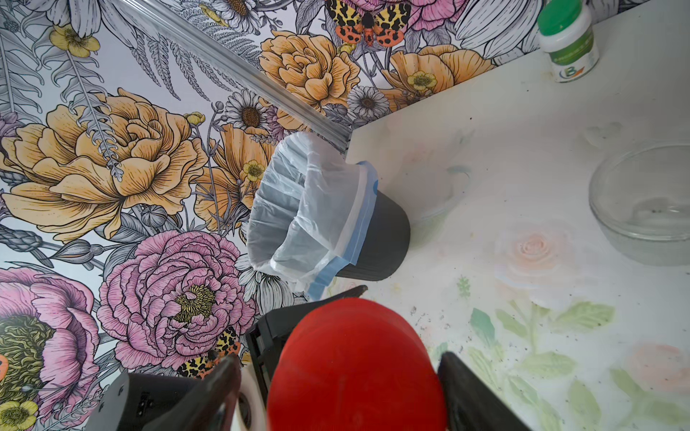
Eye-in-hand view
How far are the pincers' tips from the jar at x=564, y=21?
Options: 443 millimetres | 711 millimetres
443 millimetres
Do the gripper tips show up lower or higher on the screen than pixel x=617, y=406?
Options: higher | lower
higher
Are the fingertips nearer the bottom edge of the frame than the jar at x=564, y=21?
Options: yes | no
yes
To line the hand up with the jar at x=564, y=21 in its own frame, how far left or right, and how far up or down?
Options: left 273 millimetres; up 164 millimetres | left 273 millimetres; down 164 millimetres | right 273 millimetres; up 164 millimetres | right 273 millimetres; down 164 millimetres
right 273 millimetres; up 164 millimetres
